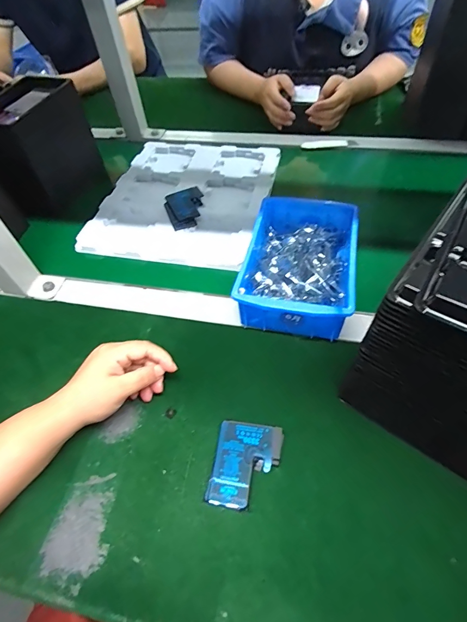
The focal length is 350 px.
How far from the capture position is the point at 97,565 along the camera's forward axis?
0.975 feet

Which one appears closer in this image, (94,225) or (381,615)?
(381,615)

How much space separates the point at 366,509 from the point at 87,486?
0.26m

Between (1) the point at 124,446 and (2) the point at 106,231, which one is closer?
(1) the point at 124,446

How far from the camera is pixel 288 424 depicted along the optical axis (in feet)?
1.20

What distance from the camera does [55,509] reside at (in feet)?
1.07

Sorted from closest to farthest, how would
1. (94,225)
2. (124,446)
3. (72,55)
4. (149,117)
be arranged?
(124,446), (94,225), (149,117), (72,55)

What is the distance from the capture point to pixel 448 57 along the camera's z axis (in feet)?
1.95

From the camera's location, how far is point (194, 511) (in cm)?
31.6

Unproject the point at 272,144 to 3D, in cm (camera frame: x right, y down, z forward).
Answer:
(7.7, -32.5, 68.0)

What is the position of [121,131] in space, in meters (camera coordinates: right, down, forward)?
(-0.252, -0.402, 0.779)

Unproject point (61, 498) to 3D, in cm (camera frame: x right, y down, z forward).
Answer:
(-16.3, 17.8, 32.9)

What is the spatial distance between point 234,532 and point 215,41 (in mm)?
984

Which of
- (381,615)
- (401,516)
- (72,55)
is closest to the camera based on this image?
(381,615)

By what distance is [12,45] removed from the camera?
3.533ft

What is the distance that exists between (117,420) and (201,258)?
0.842 ft

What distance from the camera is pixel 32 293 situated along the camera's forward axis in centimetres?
49.7

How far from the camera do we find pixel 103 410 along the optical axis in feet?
1.10

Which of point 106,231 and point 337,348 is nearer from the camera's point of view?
point 337,348

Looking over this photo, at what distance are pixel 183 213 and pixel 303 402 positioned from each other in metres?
0.35

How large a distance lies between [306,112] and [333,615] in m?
0.77

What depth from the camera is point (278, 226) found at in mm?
507

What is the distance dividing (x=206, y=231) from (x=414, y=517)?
44.5 centimetres
